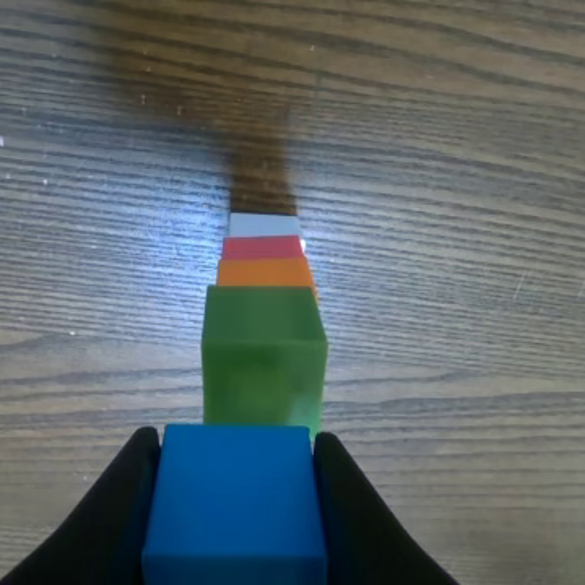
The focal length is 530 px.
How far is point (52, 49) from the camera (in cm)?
17.9
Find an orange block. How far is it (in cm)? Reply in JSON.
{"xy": [273, 270], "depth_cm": 14.1}
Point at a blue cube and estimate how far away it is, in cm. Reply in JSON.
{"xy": [234, 533], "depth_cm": 7.3}
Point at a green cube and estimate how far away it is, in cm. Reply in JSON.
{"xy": [262, 348], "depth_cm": 11.0}
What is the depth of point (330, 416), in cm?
24.6
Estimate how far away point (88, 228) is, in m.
0.206
